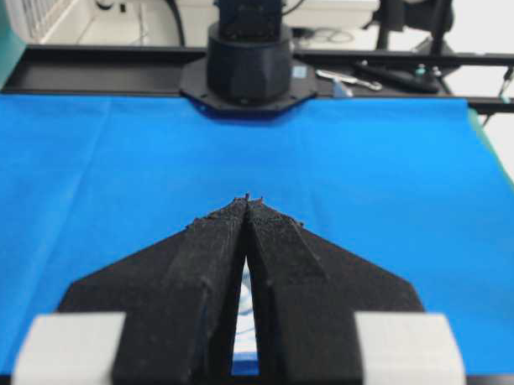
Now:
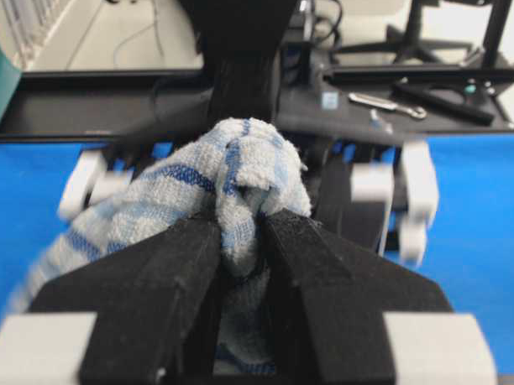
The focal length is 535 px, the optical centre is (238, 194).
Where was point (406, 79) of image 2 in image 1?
[366, 61]
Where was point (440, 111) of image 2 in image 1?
[394, 86]
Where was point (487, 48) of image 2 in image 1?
[434, 36]
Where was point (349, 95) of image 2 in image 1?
[317, 71]
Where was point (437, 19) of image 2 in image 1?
[403, 44]
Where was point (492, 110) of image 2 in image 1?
[437, 86]
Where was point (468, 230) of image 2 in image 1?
[410, 163]
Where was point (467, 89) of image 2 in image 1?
[418, 71]
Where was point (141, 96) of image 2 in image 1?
[134, 67]
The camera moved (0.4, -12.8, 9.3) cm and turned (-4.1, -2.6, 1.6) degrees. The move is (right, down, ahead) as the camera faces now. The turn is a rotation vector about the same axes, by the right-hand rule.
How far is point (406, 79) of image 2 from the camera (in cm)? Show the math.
Same point in image 1: (366, 61)
Lens distortion: small
Corrected for the turn = (366, 61) rotated by (4.1, 2.6, -1.6) degrees = (391, 14)
Disparity in y = 14 - 79 = -65 px
Pixels from centre = 14 - 194 = -180 px
Depth = (focal length · move down - pixels from centre · move ahead) / disparity = (535 · (-12.8) - (-180) · 9.3) / (-65) = (-6848 - (-1674)) / (-65) = -5174 / (-65) = 79.6 cm
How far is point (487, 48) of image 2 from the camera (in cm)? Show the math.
Same point in image 1: (434, 36)
Lens distortion: small
Corrected for the turn = (434, 36) rotated by (4.1, 2.6, -1.6) degrees = (462, -16)
Disparity in y = -16 - 48 = -64 px
Pixels from centre = -16 - 194 = -210 px
Depth = (focal length · move down - pixels from centre · move ahead) / disparity = (535 · (-12.8) - (-210) · 9.3) / (-64) = (-6848 - (-1953)) / (-64) = -4895 / (-64) = 76.5 cm
